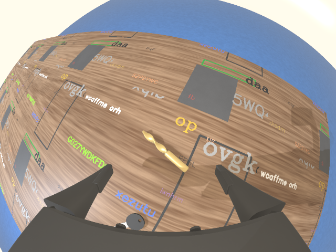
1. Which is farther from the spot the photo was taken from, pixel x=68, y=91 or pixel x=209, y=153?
pixel x=68, y=91
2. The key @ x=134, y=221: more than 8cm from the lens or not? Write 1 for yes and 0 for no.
1
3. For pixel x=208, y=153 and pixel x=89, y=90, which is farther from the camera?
pixel x=89, y=90
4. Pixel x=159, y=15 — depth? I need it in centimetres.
195.2cm
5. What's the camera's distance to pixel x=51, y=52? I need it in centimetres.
28.8cm
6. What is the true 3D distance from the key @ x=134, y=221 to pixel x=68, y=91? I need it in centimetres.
24.4cm
